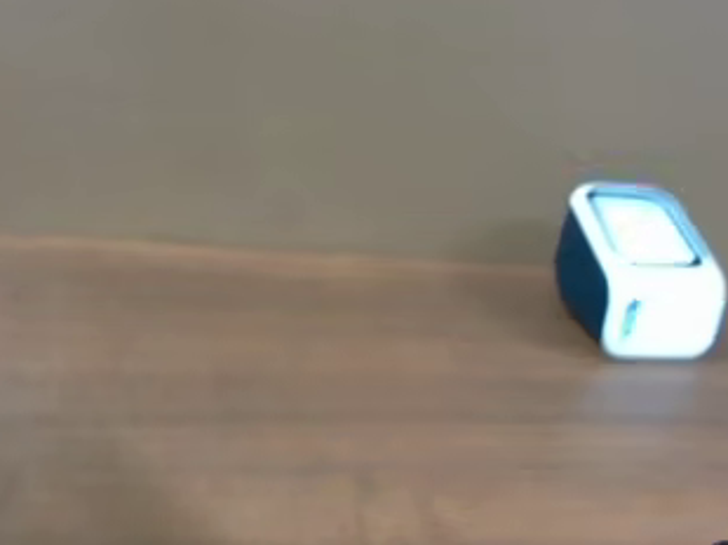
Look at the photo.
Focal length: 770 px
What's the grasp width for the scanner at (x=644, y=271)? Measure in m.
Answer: roughly 0.120 metres
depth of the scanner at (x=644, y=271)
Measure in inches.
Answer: Maybe 20.5 inches.
